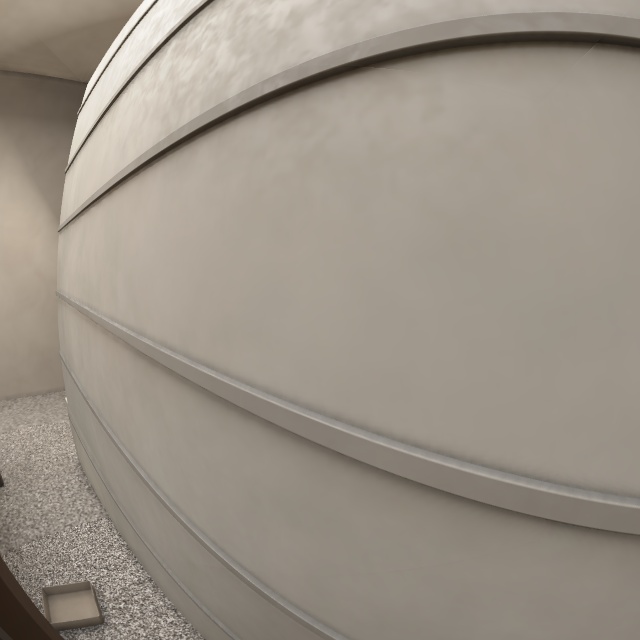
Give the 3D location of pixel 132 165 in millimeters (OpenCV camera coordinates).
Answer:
(-360, -296, 501)

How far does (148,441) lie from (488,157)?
67.9 cm

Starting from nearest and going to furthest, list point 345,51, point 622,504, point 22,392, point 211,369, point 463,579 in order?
point 622,504 → point 463,579 → point 345,51 → point 211,369 → point 22,392

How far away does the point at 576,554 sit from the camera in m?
0.138

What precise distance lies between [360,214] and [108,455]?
1.070m

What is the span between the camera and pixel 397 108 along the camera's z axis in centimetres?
20.6

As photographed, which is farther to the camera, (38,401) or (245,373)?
(38,401)

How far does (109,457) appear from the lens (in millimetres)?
829

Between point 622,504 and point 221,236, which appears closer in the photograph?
point 622,504

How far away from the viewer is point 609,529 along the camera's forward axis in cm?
12.0

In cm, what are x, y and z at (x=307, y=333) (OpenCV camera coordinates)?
(-1.1, 1.1, 27.5)

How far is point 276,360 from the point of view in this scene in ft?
0.986

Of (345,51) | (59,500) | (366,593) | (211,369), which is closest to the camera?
(345,51)

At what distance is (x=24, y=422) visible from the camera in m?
1.695

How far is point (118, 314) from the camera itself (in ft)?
1.924

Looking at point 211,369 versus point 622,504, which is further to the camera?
point 211,369

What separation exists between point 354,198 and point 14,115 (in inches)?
137.23

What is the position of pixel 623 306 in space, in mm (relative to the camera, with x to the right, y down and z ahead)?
(177, -8, 130)

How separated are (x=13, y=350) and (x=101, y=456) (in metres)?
2.219

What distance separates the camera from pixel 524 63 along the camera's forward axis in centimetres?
14.1

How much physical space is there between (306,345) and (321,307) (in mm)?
37

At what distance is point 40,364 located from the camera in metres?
2.202

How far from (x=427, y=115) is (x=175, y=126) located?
0.406 meters
